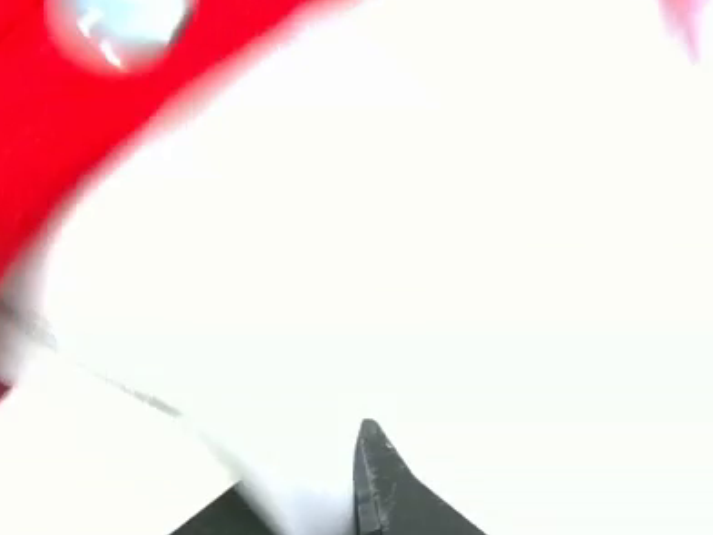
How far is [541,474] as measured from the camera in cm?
38.0

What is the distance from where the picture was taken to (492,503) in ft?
1.17

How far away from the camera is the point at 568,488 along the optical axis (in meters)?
0.40

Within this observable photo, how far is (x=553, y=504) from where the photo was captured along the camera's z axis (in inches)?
15.35

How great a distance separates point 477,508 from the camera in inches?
13.87
